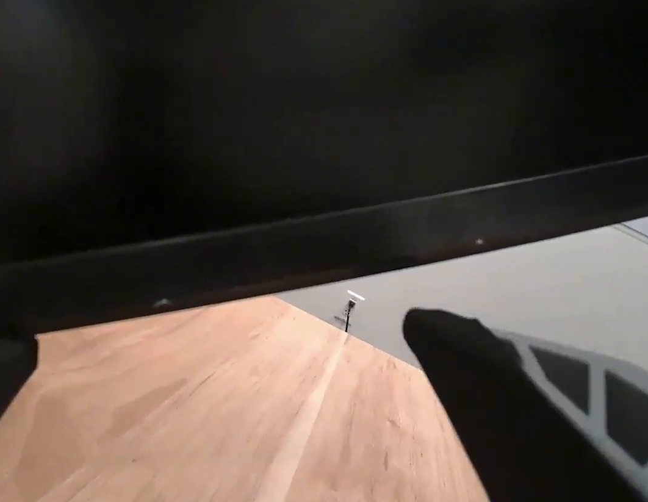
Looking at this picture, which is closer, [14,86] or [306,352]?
[14,86]

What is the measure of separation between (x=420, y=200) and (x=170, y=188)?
0.043 meters

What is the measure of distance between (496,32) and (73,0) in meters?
0.072

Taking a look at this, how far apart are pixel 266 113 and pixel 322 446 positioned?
272 millimetres

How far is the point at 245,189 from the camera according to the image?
3.90 inches

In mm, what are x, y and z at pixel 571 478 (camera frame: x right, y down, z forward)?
(31, 28, 77)

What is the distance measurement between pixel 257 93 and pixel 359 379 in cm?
42.2

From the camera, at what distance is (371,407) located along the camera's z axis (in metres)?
0.446

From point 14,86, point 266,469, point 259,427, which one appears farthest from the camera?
point 259,427

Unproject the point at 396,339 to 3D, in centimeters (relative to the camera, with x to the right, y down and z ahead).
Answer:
(30.1, 36.1, 250.1)

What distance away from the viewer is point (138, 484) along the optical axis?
8.54 inches

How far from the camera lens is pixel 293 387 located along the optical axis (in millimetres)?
403

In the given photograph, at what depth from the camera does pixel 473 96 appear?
104mm

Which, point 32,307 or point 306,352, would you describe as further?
point 306,352

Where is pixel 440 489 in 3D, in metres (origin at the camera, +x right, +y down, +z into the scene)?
(0.069, 0.138, 0.361)

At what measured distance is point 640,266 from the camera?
2.376 meters

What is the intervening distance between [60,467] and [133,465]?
33 mm

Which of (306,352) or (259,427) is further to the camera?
(306,352)

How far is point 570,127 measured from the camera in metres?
0.110

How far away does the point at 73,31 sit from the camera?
8.5cm

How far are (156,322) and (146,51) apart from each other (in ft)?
1.029

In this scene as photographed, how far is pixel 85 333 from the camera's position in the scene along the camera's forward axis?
308 millimetres

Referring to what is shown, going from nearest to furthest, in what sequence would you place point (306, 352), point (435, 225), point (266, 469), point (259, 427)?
point (435, 225)
point (266, 469)
point (259, 427)
point (306, 352)
